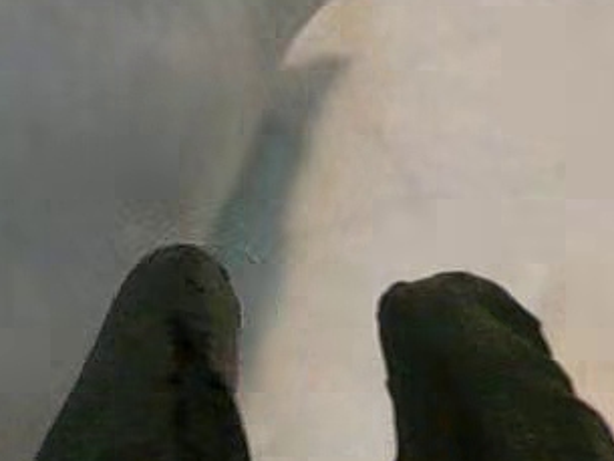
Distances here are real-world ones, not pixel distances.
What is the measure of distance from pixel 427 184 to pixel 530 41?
0.116 m

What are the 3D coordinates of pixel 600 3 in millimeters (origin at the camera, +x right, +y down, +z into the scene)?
(146, -114, 421)

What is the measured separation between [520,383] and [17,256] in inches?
5.47

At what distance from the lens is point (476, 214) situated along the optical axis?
0.317m

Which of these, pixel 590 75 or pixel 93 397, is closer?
pixel 93 397

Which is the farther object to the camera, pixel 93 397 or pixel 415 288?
pixel 415 288

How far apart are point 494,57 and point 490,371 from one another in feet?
1.136

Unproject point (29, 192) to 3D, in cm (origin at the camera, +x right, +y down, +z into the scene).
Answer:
(-6.7, -0.9, 19.1)

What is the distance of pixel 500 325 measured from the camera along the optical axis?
0.273 feet

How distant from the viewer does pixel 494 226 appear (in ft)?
1.019

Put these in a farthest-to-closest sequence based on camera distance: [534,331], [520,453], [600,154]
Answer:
1. [600,154]
2. [534,331]
3. [520,453]

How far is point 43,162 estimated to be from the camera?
0.197m

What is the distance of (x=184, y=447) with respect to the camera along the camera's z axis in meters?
0.064

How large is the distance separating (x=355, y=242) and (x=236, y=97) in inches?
2.91

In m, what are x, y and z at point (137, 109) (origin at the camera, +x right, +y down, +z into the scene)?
(-0.049, -0.035, 0.234)

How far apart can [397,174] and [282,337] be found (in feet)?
0.314

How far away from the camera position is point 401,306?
93mm

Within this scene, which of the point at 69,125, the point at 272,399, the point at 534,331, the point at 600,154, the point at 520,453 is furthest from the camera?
the point at 600,154

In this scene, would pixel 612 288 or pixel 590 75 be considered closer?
pixel 612 288

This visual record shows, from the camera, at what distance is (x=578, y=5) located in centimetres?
42.3

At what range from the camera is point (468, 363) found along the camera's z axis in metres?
0.076

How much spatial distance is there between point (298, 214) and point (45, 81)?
149 mm

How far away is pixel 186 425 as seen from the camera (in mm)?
66
